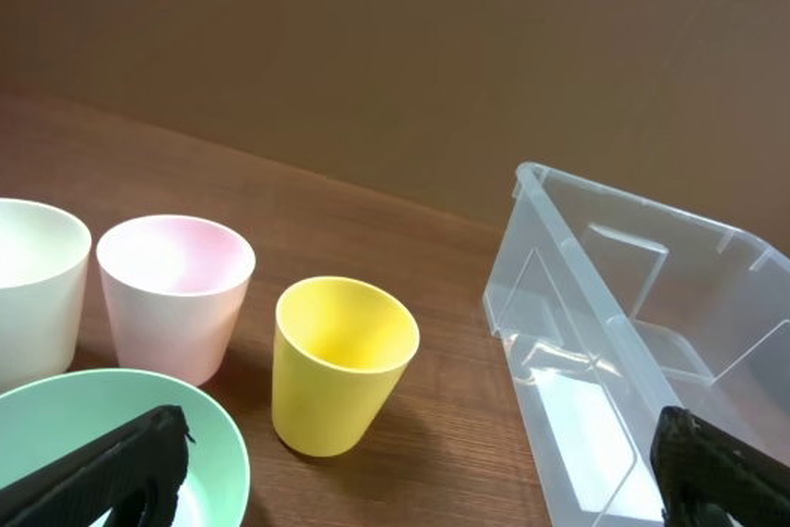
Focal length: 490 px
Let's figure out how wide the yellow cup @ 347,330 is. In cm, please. Approximately 6.4 cm.
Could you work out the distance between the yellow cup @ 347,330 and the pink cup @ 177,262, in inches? 4.4 in
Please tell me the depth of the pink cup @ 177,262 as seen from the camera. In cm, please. Depth: 29.5 cm.
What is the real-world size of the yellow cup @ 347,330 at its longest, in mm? It's 98 mm long.
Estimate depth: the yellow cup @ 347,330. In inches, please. The camera is 11.8 in from the yellow cup @ 347,330.
